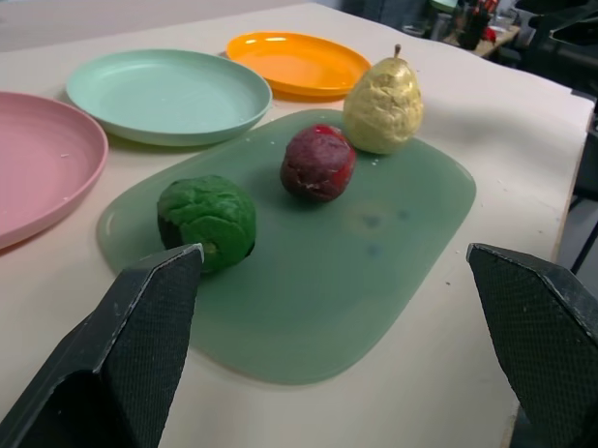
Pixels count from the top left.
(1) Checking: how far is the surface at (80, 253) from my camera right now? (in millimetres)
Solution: 230 mm.
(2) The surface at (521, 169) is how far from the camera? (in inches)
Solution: 15.7 in.
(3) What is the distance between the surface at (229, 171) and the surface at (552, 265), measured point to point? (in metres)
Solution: 0.267 m.
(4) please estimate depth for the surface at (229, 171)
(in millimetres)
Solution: 314 mm.
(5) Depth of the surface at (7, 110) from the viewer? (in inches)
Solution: 12.5 in.
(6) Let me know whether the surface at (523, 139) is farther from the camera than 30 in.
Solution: No.
